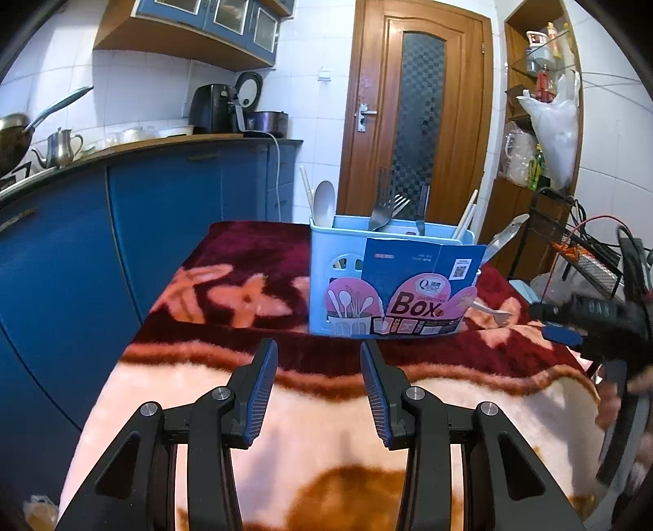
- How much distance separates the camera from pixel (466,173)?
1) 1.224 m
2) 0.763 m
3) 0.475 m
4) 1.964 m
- 1
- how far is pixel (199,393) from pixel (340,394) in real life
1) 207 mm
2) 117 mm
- 2
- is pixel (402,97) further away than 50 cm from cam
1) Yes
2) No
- 1
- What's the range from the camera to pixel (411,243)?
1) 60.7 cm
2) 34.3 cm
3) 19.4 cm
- 3
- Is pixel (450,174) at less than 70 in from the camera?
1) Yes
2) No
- 1
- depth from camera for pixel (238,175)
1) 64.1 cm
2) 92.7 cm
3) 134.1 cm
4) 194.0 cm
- 2
